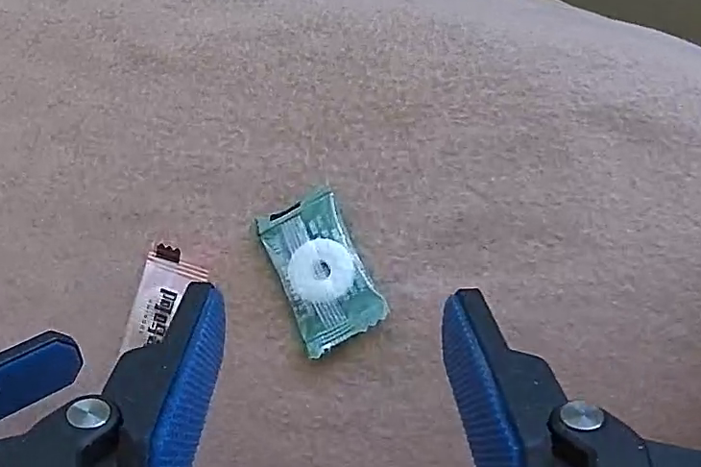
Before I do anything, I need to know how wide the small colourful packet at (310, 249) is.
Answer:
about 2.3 cm
